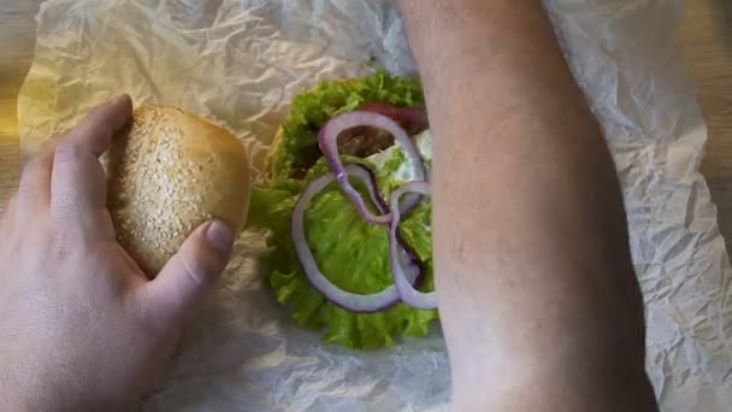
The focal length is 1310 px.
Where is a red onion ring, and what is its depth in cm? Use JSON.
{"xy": [312, 265], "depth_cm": 73.1}
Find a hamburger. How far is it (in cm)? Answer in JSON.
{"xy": [352, 211], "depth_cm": 74.1}
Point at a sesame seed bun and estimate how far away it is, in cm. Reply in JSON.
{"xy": [173, 182], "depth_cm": 66.6}
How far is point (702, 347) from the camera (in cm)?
73.9
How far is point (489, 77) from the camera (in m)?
0.545
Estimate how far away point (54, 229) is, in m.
0.631
